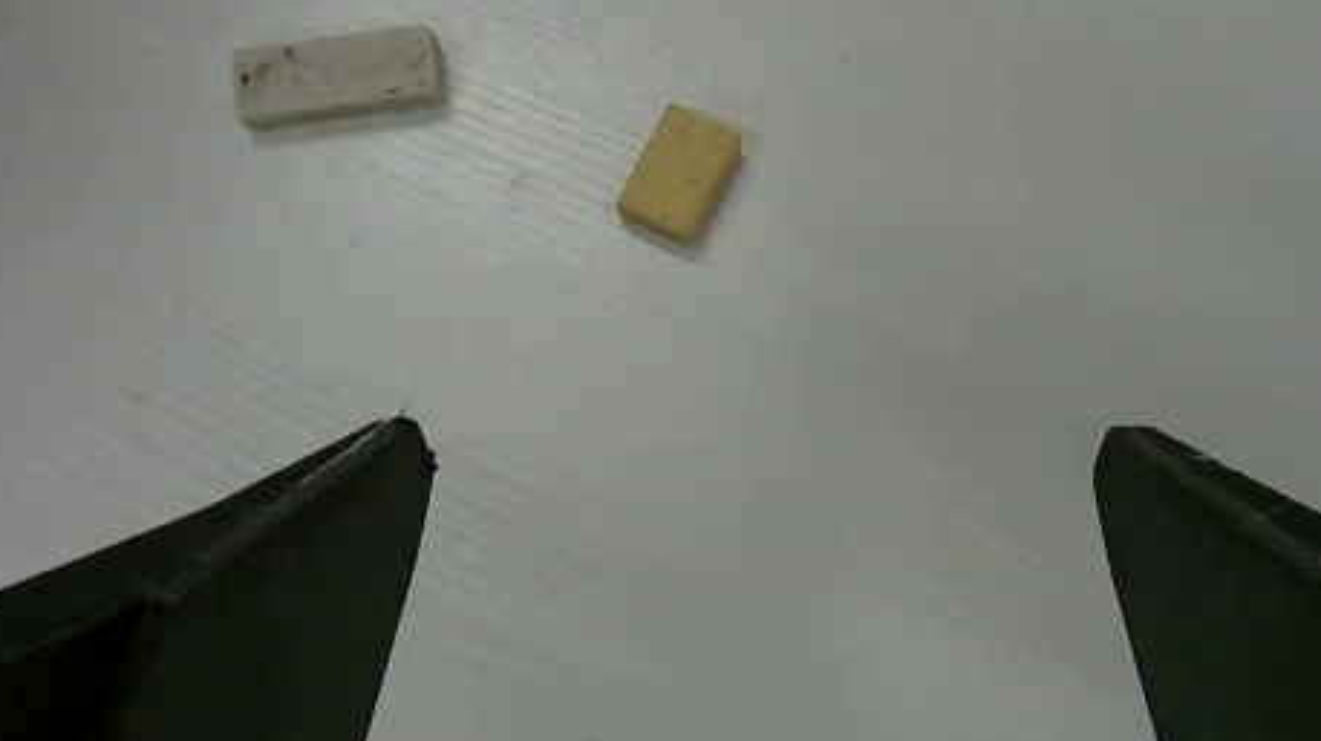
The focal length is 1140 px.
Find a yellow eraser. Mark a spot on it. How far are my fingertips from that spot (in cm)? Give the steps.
Where the fingertips would meet: at (754, 448), depth ~ 14.9 cm
Yellow eraser: at (685, 171), depth ~ 29.9 cm
Ahead = object depth - fingertip depth = 29.9 - 14.9 = 15.0 cm
Right of the fingertips ~ -1.8 cm
Down from the fingertips ~ -5.2 cm
Distance = sqrt(ahead**2 + right**2 + down**2) = sqrt(15.0**2 + (-1.8)**2 + (-5.2)**2) = 16.0 cm
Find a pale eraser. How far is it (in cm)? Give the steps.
Position in the image: (382, 70)
Opposite edges: (234, 91), (443, 64)
Size in the image = sqrt((443 - 234)**2 + (91 - 64)**2) = 211 px
Physical size ~ 5.6 cm
Distance from the camera = focal length * physical size / size in the image = 1140 * 5.6 / 211 = 30.3 cm
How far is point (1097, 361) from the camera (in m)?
0.304
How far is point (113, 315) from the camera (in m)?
0.295
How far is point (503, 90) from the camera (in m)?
0.314
